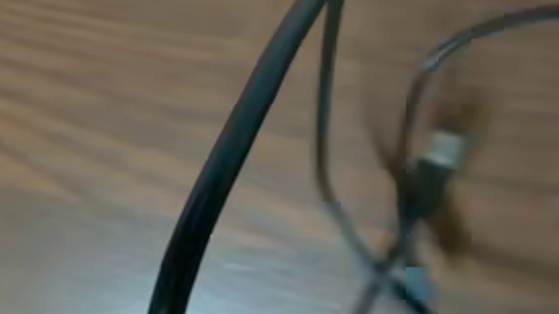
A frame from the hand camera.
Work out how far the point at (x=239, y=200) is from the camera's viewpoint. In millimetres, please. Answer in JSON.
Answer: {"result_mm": 306}
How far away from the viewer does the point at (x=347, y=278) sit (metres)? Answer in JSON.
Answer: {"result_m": 0.297}
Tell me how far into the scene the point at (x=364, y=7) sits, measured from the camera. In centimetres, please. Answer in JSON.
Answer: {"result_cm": 30.0}
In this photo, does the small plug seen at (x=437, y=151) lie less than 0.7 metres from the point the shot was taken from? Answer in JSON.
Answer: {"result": true}
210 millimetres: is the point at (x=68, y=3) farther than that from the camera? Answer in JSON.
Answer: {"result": true}
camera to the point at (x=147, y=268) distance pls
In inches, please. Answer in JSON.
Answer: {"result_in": 12.3}
